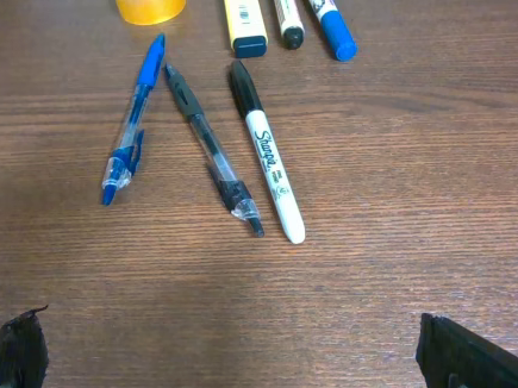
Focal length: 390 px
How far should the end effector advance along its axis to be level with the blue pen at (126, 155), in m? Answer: 0.143 m
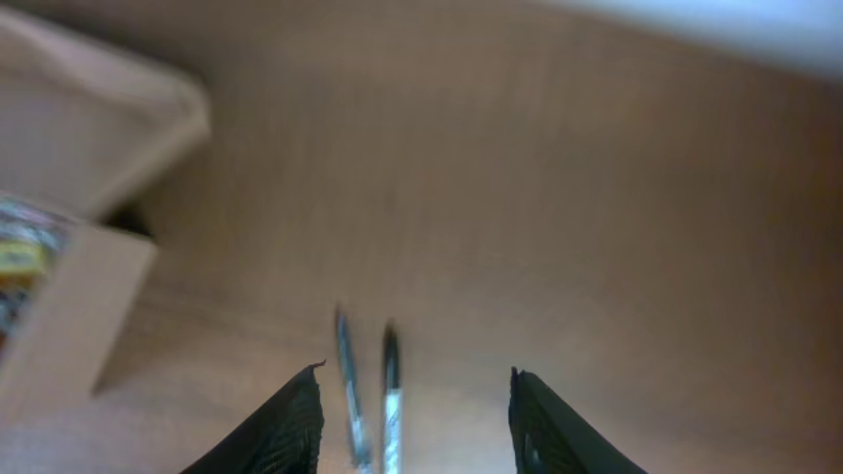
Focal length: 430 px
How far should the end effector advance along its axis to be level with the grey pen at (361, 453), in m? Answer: 0.172 m
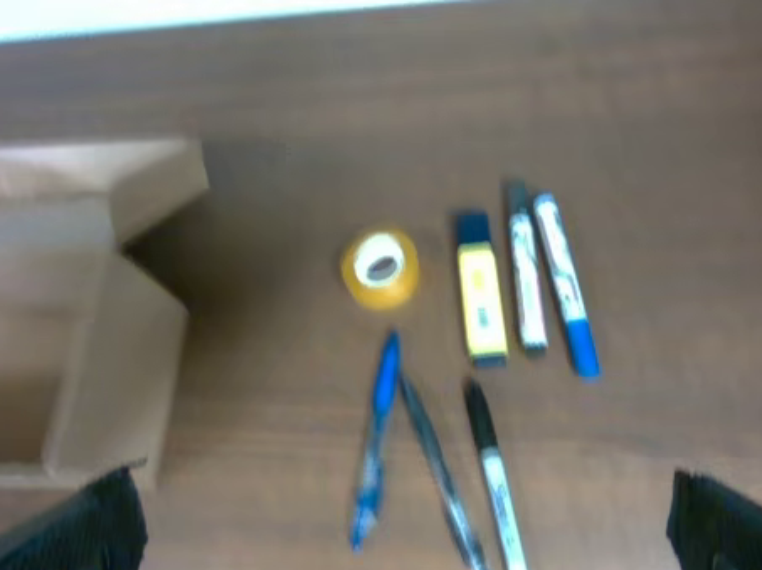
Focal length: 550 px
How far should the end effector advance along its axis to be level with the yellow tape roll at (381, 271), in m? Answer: 0.296 m
